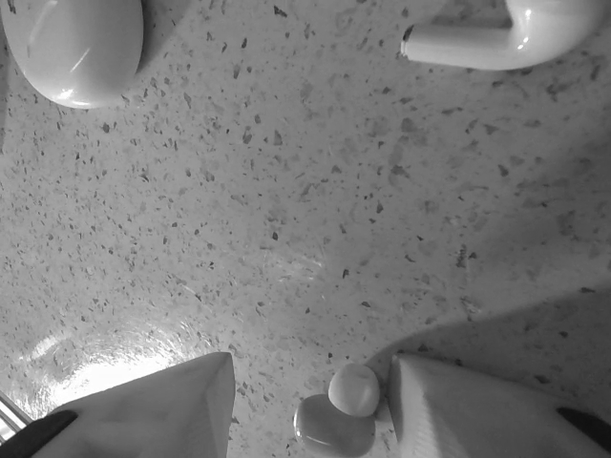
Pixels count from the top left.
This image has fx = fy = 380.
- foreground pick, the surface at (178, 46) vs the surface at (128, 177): The surface at (178, 46)
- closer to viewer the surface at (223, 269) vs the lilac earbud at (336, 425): The lilac earbud at (336, 425)
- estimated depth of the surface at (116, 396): 0.069 metres
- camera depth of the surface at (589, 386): 0.071 metres
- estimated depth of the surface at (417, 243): 0.082 metres
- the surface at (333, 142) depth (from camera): 0.087 metres
